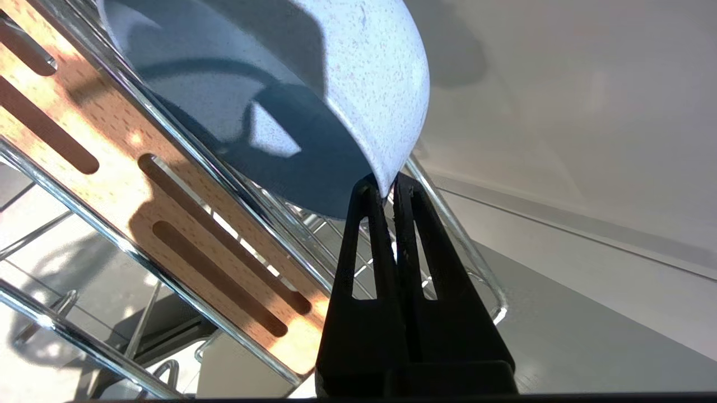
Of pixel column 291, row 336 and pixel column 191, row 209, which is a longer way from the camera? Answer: pixel column 291, row 336
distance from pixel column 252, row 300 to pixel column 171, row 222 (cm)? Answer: about 5.4 cm
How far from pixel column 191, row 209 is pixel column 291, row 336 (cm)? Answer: about 8.4 cm
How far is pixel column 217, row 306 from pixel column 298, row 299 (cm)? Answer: about 4.0 cm
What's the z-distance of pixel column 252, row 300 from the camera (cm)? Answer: about 18.2 cm
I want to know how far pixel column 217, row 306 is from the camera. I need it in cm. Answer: about 17.7 cm
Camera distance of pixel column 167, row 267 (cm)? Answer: about 16.5 cm
